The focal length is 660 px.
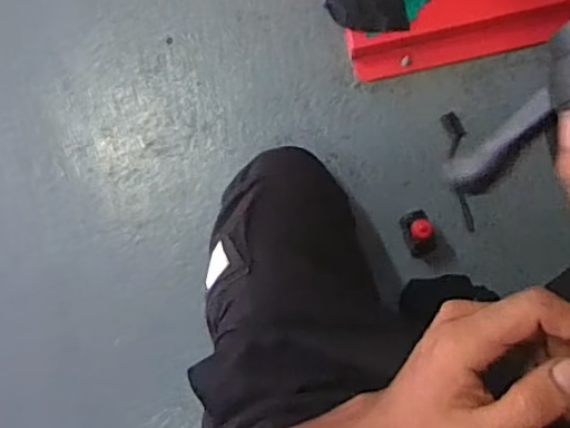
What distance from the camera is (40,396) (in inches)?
38.80

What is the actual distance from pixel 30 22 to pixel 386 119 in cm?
57.8

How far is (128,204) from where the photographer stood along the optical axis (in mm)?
1004

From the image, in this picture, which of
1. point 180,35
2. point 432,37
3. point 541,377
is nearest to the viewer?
point 541,377

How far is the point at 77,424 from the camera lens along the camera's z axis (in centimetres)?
97.5

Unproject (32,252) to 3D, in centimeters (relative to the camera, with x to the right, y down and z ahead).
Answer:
(-38.0, 5.8, 99.8)

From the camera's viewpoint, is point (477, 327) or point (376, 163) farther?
point (376, 163)

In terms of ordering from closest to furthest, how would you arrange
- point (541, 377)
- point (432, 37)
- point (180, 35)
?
point (541, 377), point (432, 37), point (180, 35)

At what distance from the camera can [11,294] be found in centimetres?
100.9

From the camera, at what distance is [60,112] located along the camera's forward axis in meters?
1.009

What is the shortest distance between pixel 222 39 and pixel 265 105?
0.123 meters

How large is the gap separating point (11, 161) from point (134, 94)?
21.0 cm

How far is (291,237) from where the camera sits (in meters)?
0.780

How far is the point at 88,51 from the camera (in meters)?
1.022

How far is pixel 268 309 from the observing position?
2.368 ft

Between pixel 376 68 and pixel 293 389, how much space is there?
52.4 centimetres

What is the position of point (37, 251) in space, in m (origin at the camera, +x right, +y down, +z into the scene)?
(-0.373, 0.056, 0.998)

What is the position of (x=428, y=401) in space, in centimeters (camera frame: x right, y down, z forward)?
(7.7, 10.1, 35.4)

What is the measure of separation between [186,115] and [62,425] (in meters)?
0.496

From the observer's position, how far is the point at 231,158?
39.37 inches

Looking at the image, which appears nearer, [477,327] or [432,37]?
[477,327]

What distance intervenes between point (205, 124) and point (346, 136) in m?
0.217

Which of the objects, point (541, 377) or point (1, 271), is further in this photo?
point (1, 271)
